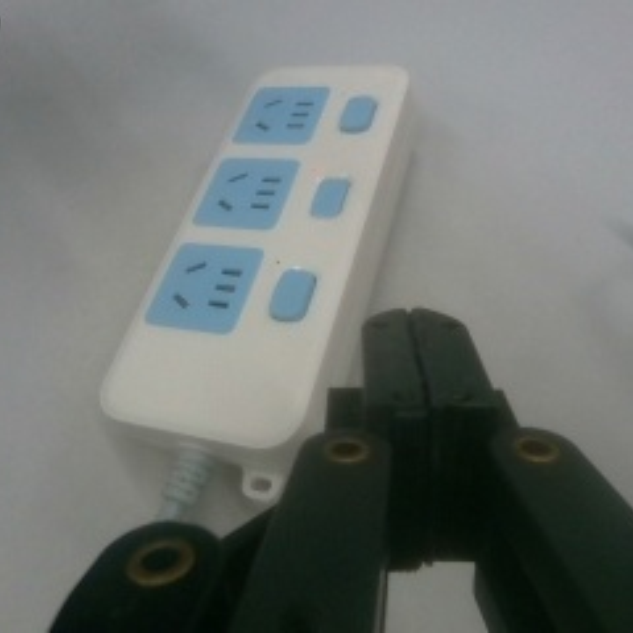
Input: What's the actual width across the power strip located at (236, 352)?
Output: 7.4 cm
